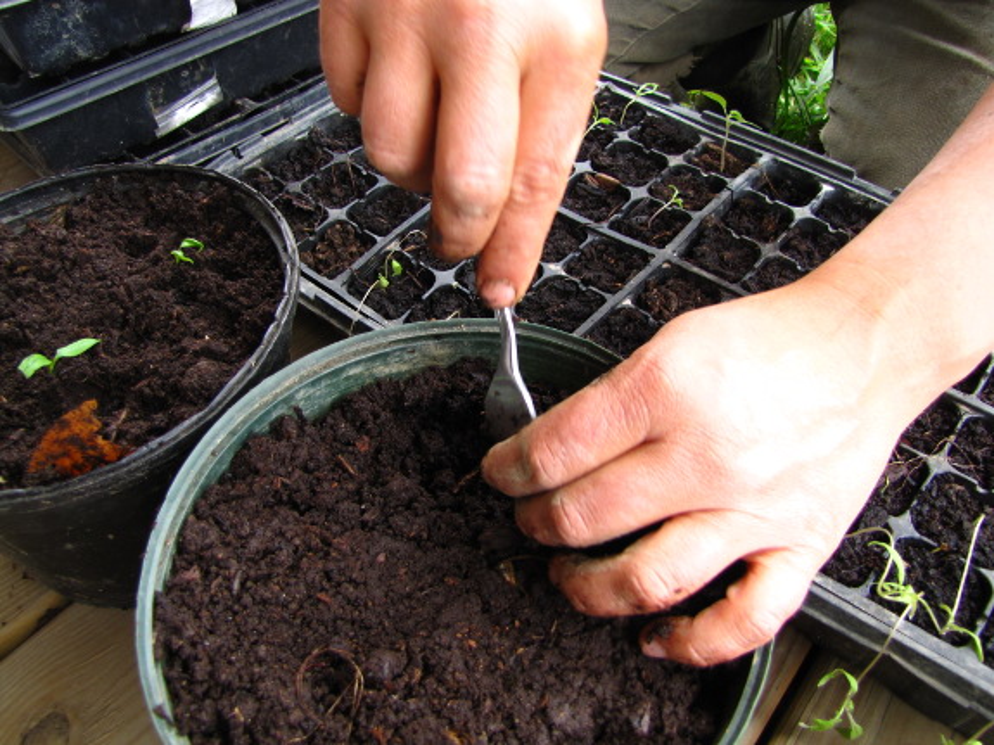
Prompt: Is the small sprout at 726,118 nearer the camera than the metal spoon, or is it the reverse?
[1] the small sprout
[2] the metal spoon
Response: [2]

